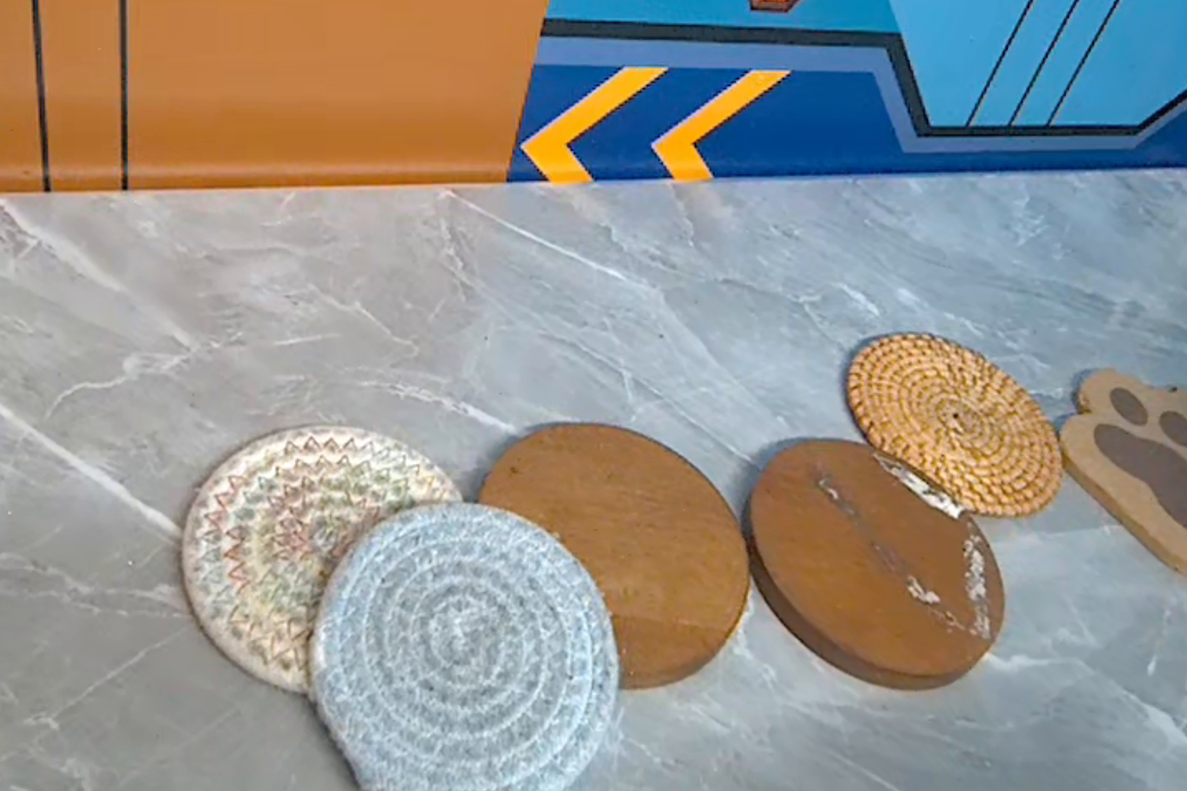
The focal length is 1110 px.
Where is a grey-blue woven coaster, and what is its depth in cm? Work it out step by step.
Location: (465, 634)
Edge pixels: (333, 737), (597, 591)
Size in the image = sqrt((597 - 333)^2 + (737 - 591)^2) = 302 px
Real size: about 10.3 cm
Depth = focal length * real size / size in the image = 1110 * 10.3 / 302 = 37.9 cm
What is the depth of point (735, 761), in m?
0.392
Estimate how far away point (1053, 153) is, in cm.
79.4
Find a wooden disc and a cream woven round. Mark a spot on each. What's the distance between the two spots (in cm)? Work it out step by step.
Wooden disc: pixel (597, 483), depth: about 45.0 cm
Cream woven round: pixel (299, 490), depth: about 42.0 cm
Difference in the image plane: about 11.4 cm
Depth difference = 45.0 - 42.0 = 3.0 cm
Total distance = sqrt(difference in the image plane^2 + depth difference^2) = sqrt(11.4^2 + 3.0^2) = 11.8 cm
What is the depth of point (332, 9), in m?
0.529
